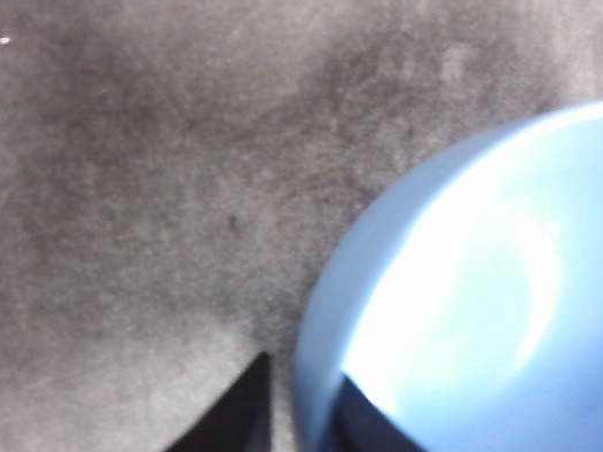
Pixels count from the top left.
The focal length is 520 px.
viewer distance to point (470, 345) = 6.2in.
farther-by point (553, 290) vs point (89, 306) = 1.4in.
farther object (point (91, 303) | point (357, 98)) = Point (357, 98).
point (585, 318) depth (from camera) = 6.2in.
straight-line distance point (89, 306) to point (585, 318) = 5.5in.
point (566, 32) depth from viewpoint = 7.2in.
